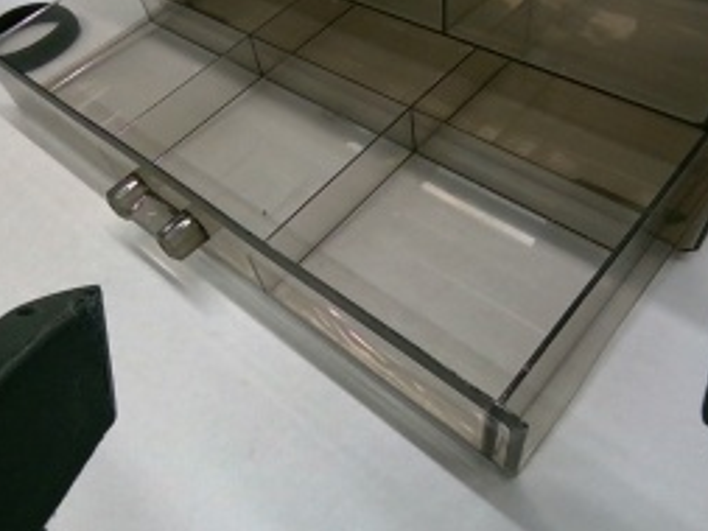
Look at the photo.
Looking through the camera, the spot at pixel (617, 57) is about 5 inches away.
The estimated depth of the spot at pixel (183, 48) from the camera is 10 inches.
From the viewpoint of this photo, the spot at pixel (631, 71) is 5 inches away.
